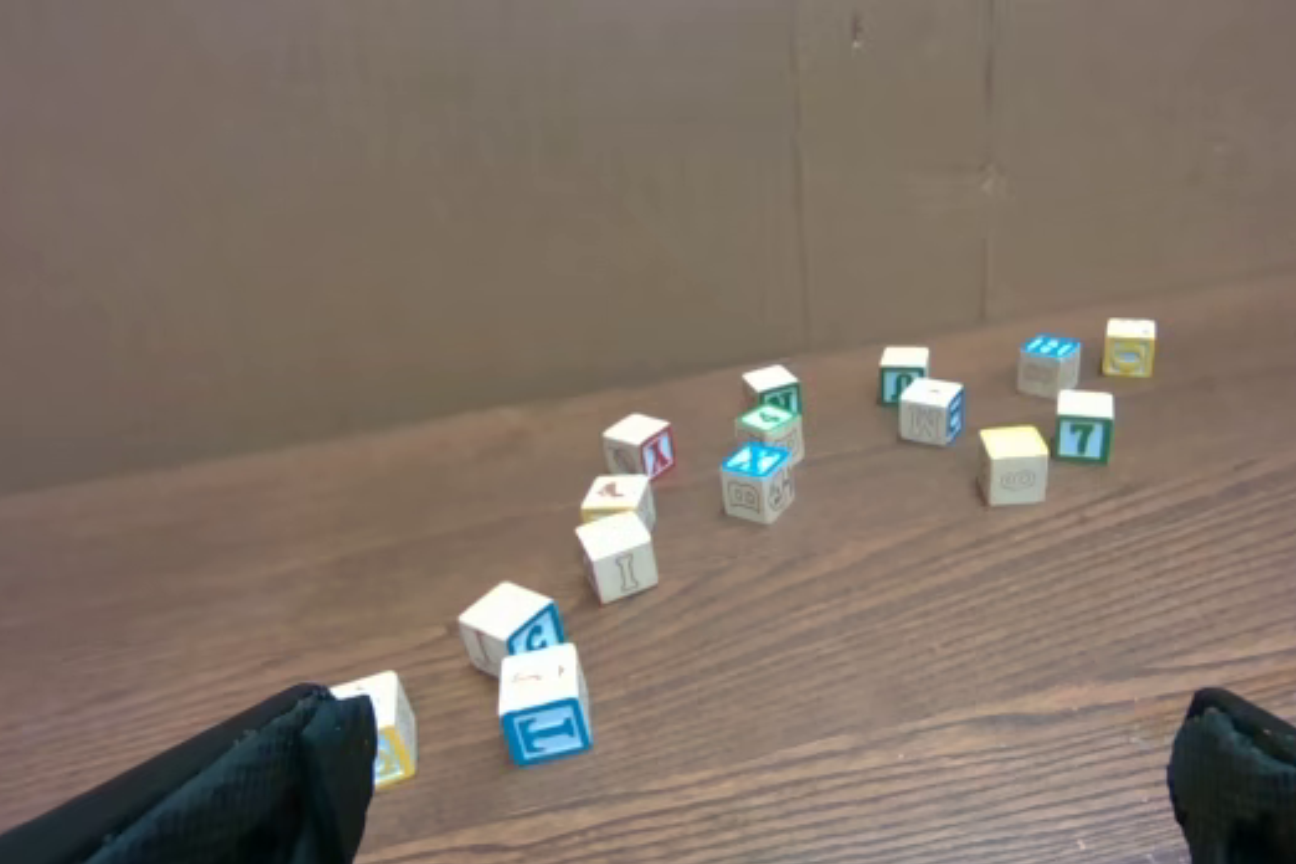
The true width of the lettered cube seen at column 547, row 728 is 3.3cm.
The width of the white cube seen at column 619, row 547 is 3.2cm.
In terms of distance to the camera, between the lettered cube seen at column 547, row 728 and the white cube seen at column 619, row 547 the larger belongs to the white cube.
